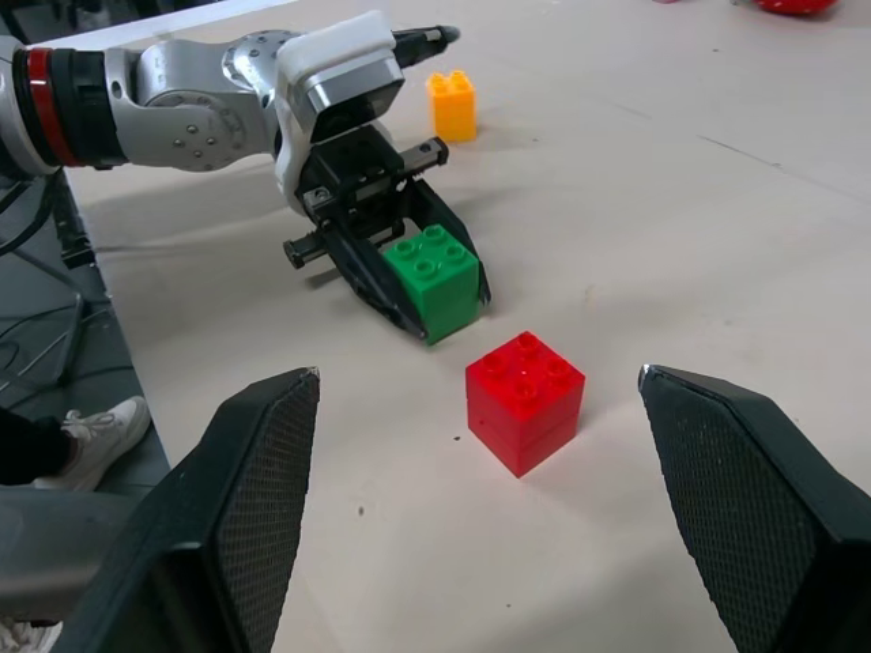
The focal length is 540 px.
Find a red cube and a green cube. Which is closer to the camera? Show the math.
Red cube: pixel (524, 391), depth ≈ 18.1 cm
Green cube: pixel (437, 268), depth ≈ 23.1 cm
Compare the depths: 18.1 < 23.1
Answer: red cube
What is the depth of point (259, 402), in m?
0.078
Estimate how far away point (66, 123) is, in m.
0.261
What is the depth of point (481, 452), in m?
0.210
